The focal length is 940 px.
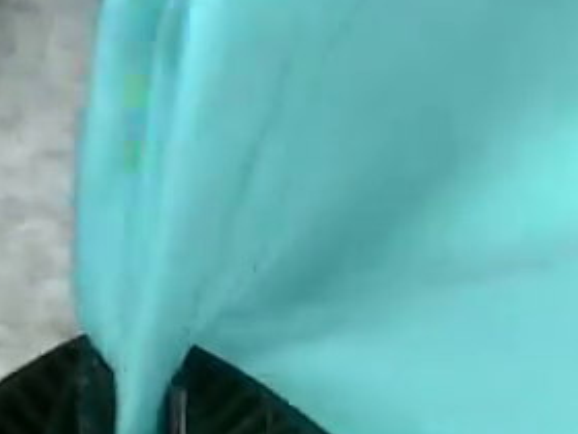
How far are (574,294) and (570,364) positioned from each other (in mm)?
11

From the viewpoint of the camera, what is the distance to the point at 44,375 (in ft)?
0.358

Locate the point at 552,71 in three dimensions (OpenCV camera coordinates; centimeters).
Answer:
(2.8, -1.6, 10.3)

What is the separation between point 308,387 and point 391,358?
12 mm

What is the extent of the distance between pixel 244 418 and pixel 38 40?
0.047 m

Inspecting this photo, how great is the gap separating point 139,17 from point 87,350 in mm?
43

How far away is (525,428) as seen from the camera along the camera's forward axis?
13.5 centimetres

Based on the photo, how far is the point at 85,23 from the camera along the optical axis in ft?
0.317

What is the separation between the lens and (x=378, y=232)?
4.62 inches

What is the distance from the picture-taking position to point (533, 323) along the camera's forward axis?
4.98 inches

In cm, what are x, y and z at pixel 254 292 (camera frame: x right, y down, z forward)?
(-0.4, 1.0, 12.2)

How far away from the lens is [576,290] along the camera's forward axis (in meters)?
0.124

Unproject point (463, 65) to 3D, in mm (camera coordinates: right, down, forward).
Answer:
(18, -16, 102)

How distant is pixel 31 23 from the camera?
0.314 ft

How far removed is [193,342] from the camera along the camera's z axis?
0.123 meters

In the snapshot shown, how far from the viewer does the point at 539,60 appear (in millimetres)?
102
